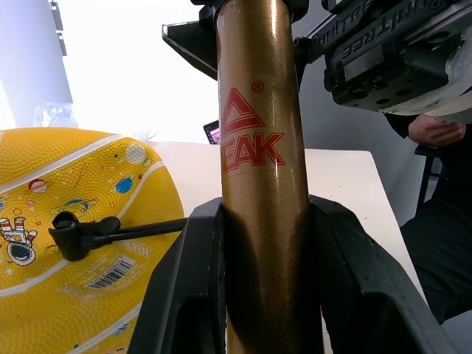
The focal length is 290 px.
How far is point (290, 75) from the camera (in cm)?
9.3
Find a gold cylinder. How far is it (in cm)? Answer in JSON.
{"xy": [262, 154], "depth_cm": 8.3}
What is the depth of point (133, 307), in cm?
15.5
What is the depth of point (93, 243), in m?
0.177
